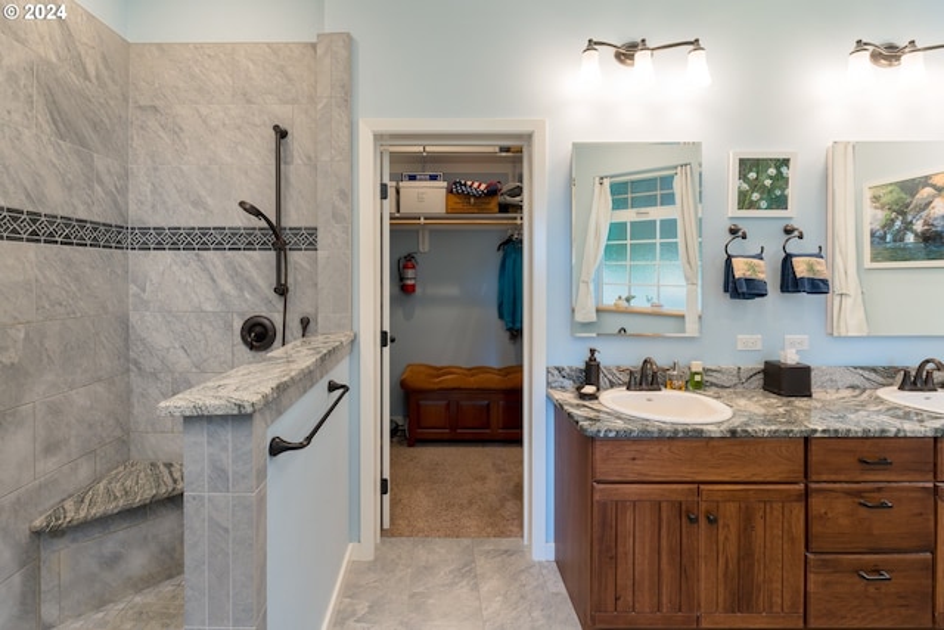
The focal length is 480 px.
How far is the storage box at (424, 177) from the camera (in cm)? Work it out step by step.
Opposite edges: (400, 177), (443, 176)
Physical size ~ 33.0 cm
Apparent size = sqrt((443 - 400)**2 + (177 - 176)**2) = 43 px
Depth = focal length * physical size / apparent size = 480 * 33.0 / 43 = 368.4 cm
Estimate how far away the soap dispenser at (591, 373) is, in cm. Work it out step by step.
Opposite edges: (596, 348), (595, 392)
Physical size ~ 20.2 cm
Apparent size = sqrt((596 - 595)**2 + (392 - 348)**2) = 44 px
Depth = focal length * physical size / apparent size = 480 * 20.2 / 44 = 220.4 cm
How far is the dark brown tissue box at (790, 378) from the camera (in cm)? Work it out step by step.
Opposite edges: (762, 378), (811, 378)
Physical size ~ 21.7 cm
Apparent size = 811 - 762 = 49 px
Depth = focal length * physical size / apparent size = 480 * 21.7 / 49 = 212.6 cm
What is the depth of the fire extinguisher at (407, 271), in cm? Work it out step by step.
Opposite edges: (408, 253), (407, 294)
Physical size ~ 37.2 cm
Apparent size = sqrt((408 - 407)**2 + (294 - 253)**2) = 41 px
Depth = focal length * physical size / apparent size = 480 * 37.2 / 41 = 435.5 cm
